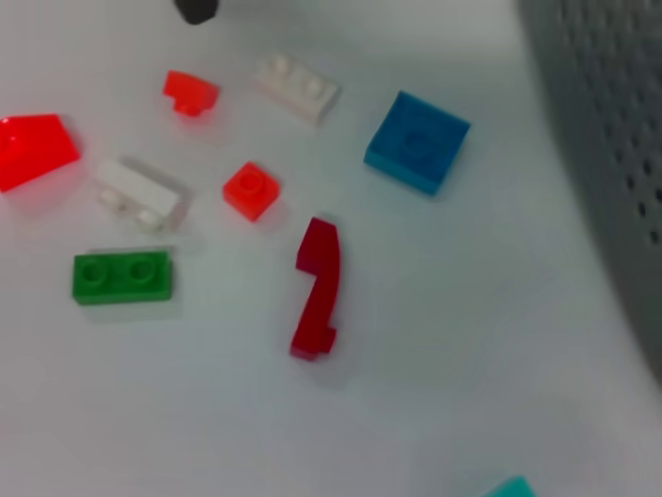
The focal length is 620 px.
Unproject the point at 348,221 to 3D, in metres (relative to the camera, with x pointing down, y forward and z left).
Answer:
(-0.012, 0.241, -0.004)

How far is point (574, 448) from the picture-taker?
0.717 feet

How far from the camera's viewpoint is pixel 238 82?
0.850ft

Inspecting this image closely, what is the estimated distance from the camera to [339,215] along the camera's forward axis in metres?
0.242

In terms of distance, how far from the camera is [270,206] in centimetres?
24.1

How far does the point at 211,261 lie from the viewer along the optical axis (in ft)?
0.759

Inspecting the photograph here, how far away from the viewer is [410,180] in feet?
0.803

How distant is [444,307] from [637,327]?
69 millimetres

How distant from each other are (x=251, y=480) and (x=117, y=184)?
4.42 inches

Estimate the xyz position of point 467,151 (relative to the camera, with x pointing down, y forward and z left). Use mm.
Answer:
(-41, 256, -53)

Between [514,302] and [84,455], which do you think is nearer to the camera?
[84,455]

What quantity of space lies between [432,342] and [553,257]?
0.196 feet

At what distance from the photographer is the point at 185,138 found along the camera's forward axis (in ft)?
0.814

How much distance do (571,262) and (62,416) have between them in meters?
0.190

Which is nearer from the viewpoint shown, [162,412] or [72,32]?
[162,412]

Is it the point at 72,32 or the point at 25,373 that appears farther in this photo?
the point at 72,32

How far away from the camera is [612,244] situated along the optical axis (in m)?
0.231

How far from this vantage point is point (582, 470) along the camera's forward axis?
0.709 feet

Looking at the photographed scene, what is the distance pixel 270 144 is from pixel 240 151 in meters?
0.012

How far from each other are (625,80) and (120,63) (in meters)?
0.190

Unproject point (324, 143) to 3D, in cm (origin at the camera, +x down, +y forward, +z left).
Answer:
(-4.4, 25.2, 0.5)
